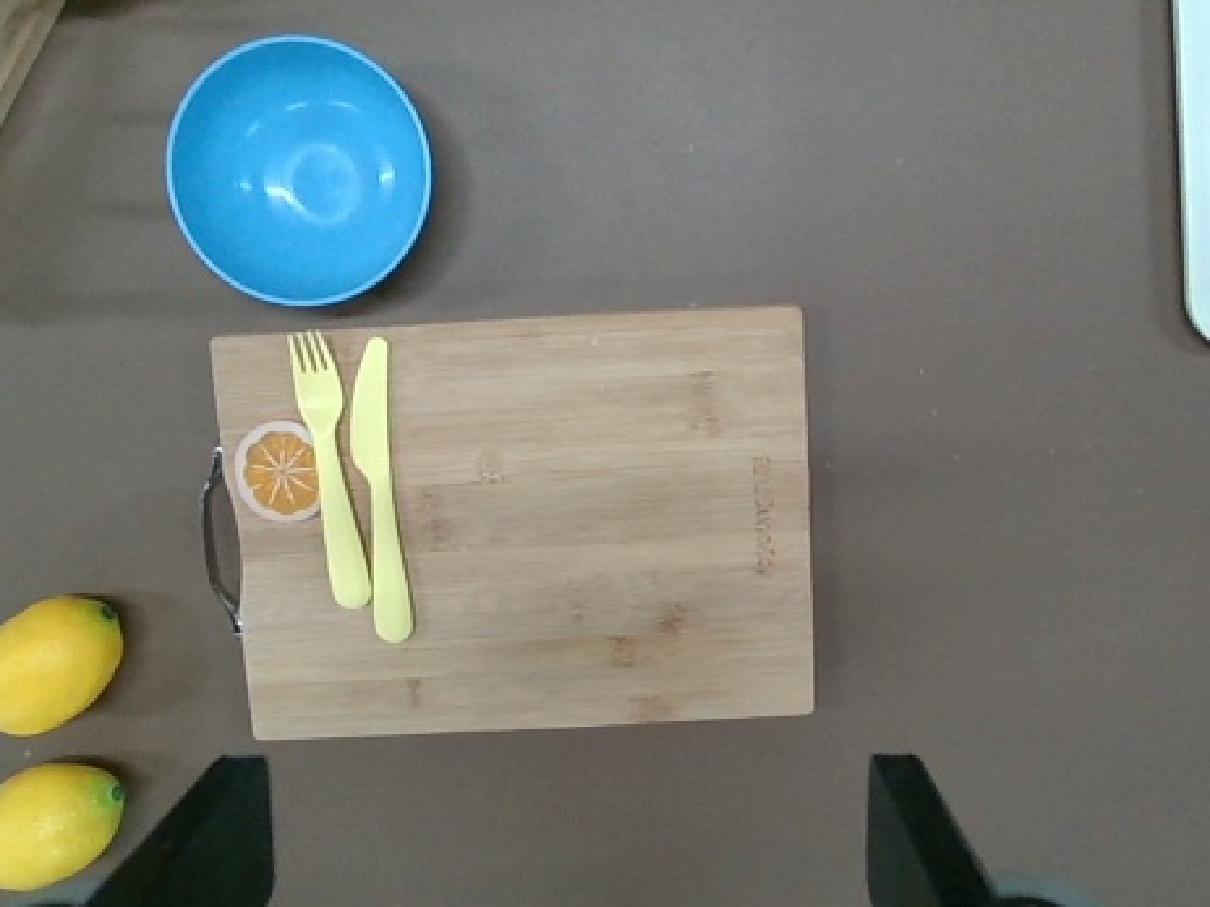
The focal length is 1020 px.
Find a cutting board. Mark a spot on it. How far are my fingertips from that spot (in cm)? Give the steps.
Where the fingertips would meet: at (571, 778), depth ~ 16.4 cm
Cutting board: at (602, 469), depth ~ 56.9 cm
Forward = object depth - fingertip depth = 56.9 - 16.4 = 40.5 cm
Right of the fingertips ~ -0.8 cm
Down from the fingertips ~ -2.1 cm
Straight-line distance = sqrt(forward**2 + right**2 + down**2) = sqrt(40.5**2 + (-0.8)**2 + (-2.1)**2) = 40.6 cm
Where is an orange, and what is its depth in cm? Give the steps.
Position in the image: (275, 477)
Edges: (275, 422), (275, 521)
Apparent span = 521 - 422 = 99 px
True span ~ 5.6 cm
Distance = focal length * true span / apparent span = 1020 * 5.6 / 99 = 57.7 cm
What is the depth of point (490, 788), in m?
0.606
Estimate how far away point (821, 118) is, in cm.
55.8
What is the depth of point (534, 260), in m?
0.568
